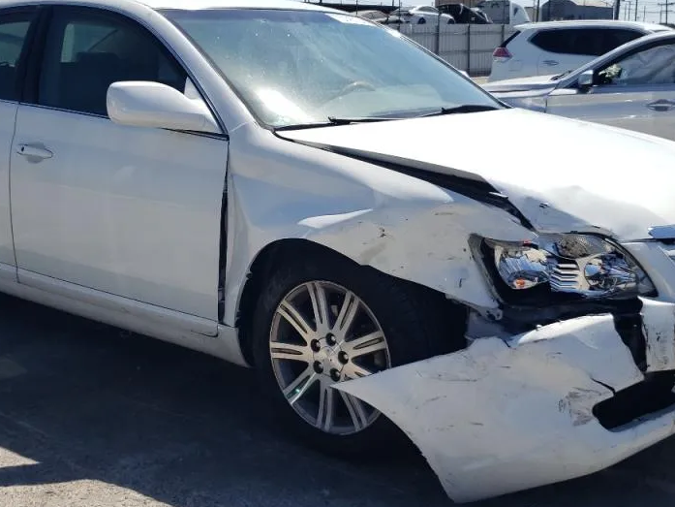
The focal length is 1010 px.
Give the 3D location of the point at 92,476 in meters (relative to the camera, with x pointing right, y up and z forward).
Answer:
(-0.83, -0.76, 3.41)

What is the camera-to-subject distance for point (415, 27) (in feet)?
115

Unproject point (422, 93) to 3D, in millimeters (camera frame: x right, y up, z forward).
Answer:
(371, 699, 4401)

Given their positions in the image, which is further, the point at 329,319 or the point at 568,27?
the point at 568,27

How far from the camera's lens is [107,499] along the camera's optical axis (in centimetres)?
324

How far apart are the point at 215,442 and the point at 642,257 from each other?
1.65 meters

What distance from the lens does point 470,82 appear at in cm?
487

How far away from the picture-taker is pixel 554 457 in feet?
9.96

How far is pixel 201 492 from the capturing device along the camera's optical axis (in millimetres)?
3305

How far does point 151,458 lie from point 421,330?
112 cm

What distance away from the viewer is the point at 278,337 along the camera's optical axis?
3.55 meters

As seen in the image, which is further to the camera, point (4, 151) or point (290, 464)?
point (4, 151)

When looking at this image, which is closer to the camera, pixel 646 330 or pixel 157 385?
pixel 646 330

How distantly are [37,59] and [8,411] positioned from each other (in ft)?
5.20

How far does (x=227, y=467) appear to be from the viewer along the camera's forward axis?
11.5 ft

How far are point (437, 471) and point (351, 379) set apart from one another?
41 centimetres

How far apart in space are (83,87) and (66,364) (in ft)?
4.10

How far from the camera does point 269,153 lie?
356 cm

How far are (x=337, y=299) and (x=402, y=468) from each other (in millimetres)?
631

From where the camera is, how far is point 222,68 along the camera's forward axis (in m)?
3.91

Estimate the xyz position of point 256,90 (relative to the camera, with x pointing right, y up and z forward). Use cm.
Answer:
(-32, 63, 387)

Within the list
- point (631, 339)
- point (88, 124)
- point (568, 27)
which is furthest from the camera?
point (568, 27)

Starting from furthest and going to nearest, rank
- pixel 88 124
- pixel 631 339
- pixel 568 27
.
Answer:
pixel 568 27
pixel 88 124
pixel 631 339
